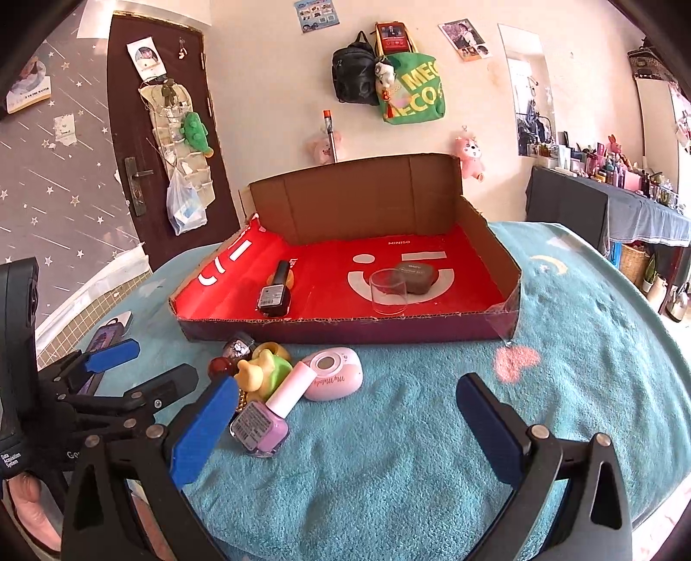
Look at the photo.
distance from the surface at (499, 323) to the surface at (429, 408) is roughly 0.091 meters
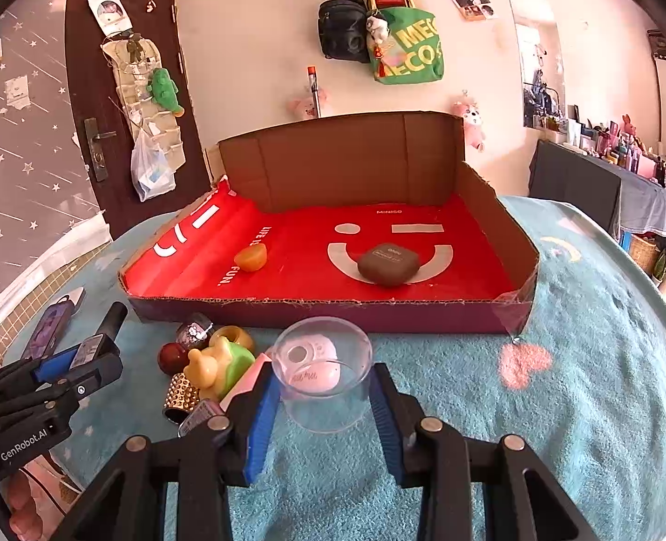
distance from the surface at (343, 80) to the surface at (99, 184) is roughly 1.132 meters
